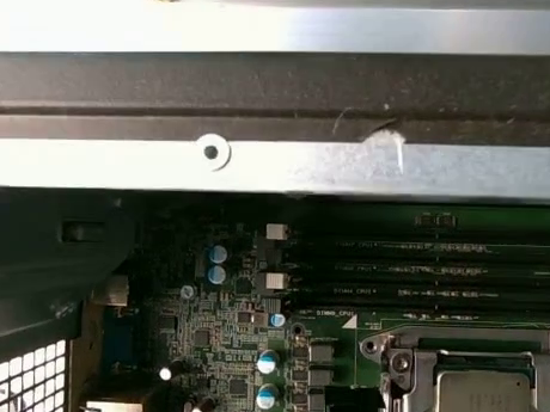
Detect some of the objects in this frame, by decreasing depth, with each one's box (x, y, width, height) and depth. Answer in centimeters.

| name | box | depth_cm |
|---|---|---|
| blue silver capacitor | [208, 245, 20, 19] | 20.4 |
| blue silver capacitor | [207, 265, 20, 20] | 20.4 |
| blue silver capacitor | [257, 350, 22, 25] | 20.1 |
| blue silver capacitor | [256, 383, 23, 27] | 20.0 |

